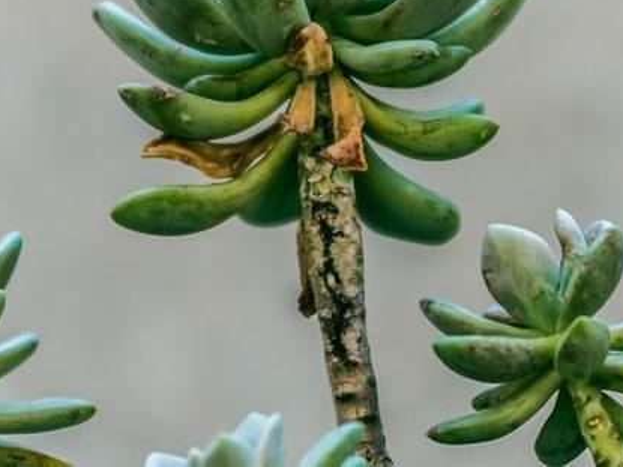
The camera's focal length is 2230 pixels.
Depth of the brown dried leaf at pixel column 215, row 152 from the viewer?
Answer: Around 53.6 centimetres
